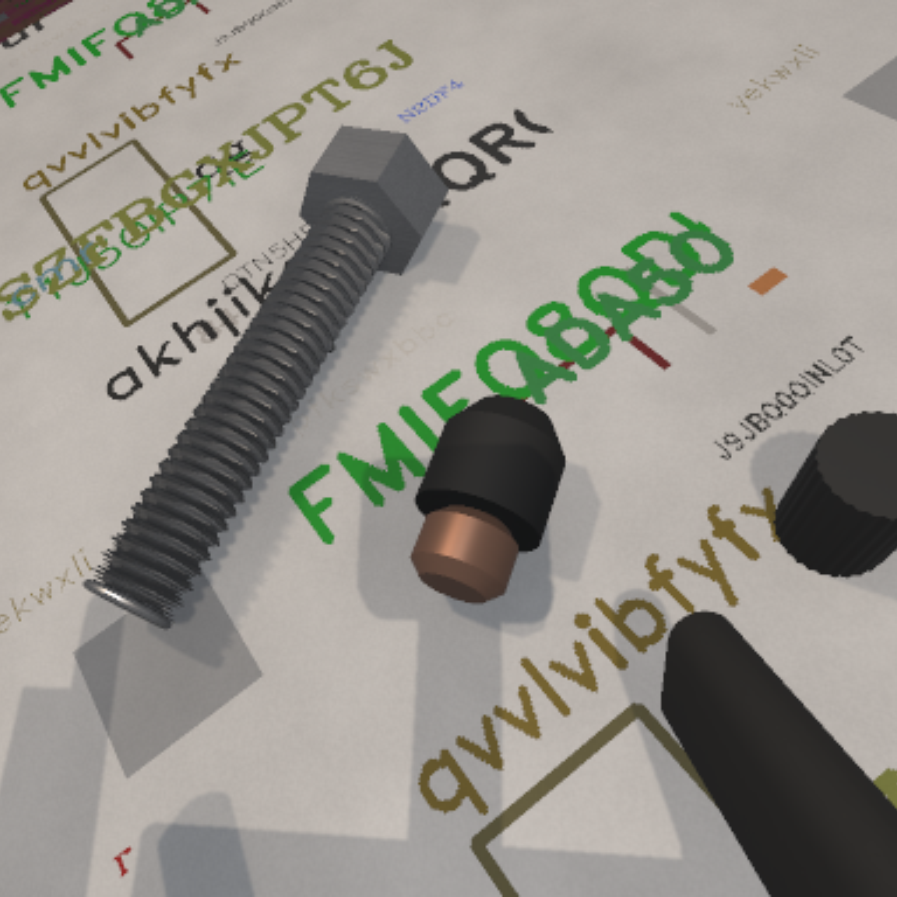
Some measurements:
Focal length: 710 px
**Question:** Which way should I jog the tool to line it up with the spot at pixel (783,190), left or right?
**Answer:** To center on the spot at pixel (783,190), the arm must translate right.

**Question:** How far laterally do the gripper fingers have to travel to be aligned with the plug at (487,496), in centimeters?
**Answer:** With respect to the gripper tips, the lateral displacement of the plug at (487,496) is 2.8cm right.

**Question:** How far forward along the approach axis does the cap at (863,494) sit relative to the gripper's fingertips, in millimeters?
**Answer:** Ignoring sideways offset, the cap at (863,494) is ahead of the fingertips along the gripper's pointing direction by 16mm.

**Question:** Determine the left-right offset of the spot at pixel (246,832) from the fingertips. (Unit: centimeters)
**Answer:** In the left-right direction, the spot at pixel (246,832) is displaced from the claw by 1.6cm left.

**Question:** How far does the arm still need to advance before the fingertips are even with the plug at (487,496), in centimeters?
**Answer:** Ignoring sideways offset, the plug at (487,496) is ahead of the fingertips along the gripper's pointing direction by 3.1cm.

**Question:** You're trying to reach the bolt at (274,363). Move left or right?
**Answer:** Compared with the jaws, the bolt at (274,363) is off to the left.

